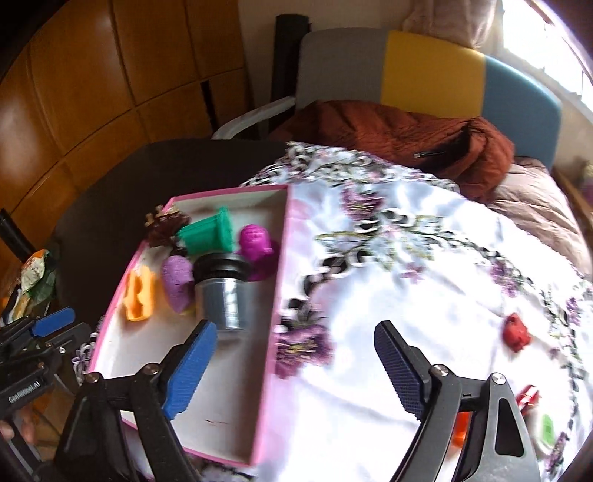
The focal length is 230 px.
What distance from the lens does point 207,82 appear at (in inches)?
33.98

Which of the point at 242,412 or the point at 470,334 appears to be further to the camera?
the point at 470,334

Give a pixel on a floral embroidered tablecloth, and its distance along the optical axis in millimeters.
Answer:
(426,260), 230 millimeters

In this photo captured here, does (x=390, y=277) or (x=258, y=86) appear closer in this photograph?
(x=390, y=277)

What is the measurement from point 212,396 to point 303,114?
85.5 centimetres

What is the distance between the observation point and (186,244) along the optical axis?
0.793 feet

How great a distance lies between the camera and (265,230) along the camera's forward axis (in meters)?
0.273

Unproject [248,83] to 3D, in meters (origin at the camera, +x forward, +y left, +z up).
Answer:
(1.090, 0.293, 1.097)

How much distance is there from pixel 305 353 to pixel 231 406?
3.02 inches

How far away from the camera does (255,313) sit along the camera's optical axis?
205 millimetres

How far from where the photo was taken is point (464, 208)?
0.282 m

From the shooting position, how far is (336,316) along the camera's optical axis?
7.77 inches

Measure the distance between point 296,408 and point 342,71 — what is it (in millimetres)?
996

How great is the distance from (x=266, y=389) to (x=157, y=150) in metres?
0.746

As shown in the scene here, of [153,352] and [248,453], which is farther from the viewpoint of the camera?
[153,352]

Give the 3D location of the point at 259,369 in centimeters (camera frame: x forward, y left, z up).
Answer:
(17.2, 2.9, -9.1)

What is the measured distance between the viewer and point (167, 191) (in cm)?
38.2

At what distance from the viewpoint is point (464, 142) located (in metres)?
0.404

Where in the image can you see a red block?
(515,332)
